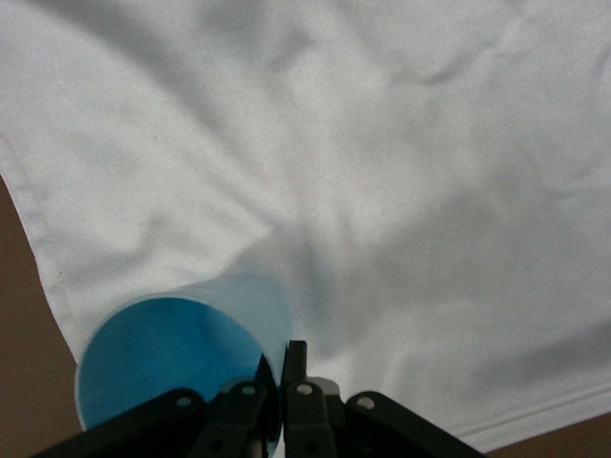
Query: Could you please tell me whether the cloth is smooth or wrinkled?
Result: Somewhat wrinkled
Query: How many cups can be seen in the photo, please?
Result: There is one cup in the photo.
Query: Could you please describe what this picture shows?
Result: A black robotic gripper is holding the rim of a blue cup over a pale cloth that lies on a brown surface.
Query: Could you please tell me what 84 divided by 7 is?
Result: It is 12
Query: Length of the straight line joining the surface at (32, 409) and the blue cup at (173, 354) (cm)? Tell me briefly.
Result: About 11.6 cm, straight-line.
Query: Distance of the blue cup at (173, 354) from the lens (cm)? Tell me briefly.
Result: 17.7 cm, roughly.
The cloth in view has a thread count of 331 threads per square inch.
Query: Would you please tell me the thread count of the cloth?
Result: The cloth has a thread count of 331 threads per square inch.
